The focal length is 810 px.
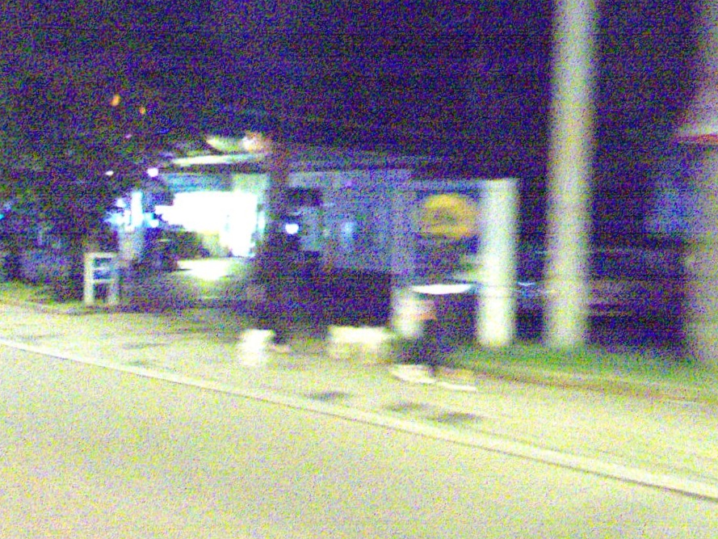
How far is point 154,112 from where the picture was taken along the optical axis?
18.6 metres

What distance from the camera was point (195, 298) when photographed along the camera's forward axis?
23537mm

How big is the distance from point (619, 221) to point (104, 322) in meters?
12.7

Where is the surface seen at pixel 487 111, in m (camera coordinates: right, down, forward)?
(6.43, -7.66, 39.58)

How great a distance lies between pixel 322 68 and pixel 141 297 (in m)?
16.8

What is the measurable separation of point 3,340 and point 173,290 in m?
12.9

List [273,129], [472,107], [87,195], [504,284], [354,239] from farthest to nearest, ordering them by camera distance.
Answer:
[472,107] > [354,239] > [273,129] > [87,195] > [504,284]

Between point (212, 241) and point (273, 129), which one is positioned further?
point (212, 241)

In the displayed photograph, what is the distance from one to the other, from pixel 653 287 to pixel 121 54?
495 inches

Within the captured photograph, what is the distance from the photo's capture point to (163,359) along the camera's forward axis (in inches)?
437

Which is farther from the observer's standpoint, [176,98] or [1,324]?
[176,98]

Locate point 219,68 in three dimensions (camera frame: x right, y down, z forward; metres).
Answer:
(-3.16, -4.55, 19.28)

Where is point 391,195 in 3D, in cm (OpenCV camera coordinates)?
(131, -278, 3094)

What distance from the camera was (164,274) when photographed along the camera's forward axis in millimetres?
33680

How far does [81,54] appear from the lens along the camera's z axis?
60.5 ft

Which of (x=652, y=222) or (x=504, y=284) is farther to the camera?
(x=652, y=222)

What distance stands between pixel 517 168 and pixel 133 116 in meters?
19.8

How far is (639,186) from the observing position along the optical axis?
2773 cm

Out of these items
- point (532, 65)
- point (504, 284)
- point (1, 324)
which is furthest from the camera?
point (532, 65)

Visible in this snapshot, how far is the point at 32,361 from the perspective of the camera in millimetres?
11504

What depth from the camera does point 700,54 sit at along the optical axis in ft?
28.3

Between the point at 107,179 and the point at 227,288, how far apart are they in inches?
285

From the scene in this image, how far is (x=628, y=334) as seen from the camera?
1473 centimetres
